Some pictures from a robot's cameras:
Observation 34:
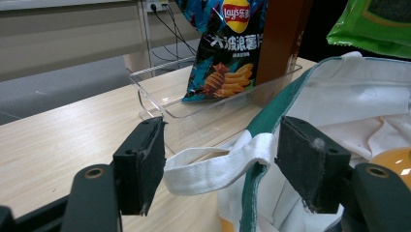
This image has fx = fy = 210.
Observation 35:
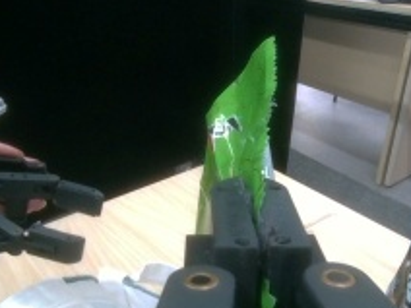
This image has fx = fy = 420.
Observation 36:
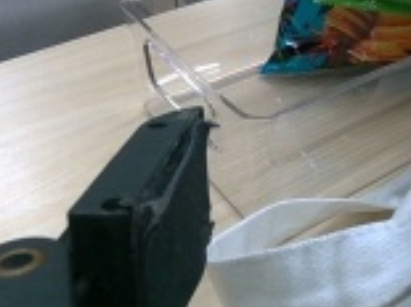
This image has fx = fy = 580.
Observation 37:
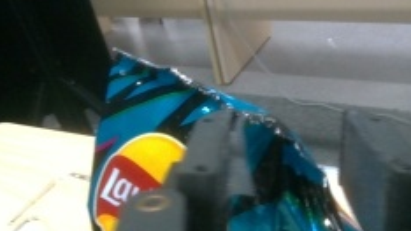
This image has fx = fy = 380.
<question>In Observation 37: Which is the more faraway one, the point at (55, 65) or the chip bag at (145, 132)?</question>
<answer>the point at (55, 65)</answer>
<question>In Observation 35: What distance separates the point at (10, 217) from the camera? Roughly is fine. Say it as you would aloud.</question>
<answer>three hundred fifty-one millimetres</answer>
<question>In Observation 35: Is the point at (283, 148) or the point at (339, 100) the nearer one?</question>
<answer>the point at (283, 148)</answer>
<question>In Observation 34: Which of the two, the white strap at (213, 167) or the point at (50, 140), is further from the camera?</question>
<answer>the point at (50, 140)</answer>
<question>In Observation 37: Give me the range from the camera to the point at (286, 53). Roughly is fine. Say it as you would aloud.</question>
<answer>one thousand eight hundred ninety-two millimetres</answer>
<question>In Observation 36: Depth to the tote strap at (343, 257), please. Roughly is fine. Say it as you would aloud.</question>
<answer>one hundred forty-five millimetres</answer>
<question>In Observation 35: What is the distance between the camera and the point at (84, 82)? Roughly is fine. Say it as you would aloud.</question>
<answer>one thousand three hundred forty-five millimetres</answer>
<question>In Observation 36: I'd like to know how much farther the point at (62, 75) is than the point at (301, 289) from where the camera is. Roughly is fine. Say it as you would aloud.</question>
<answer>three hundred ninety-three millimetres</answer>
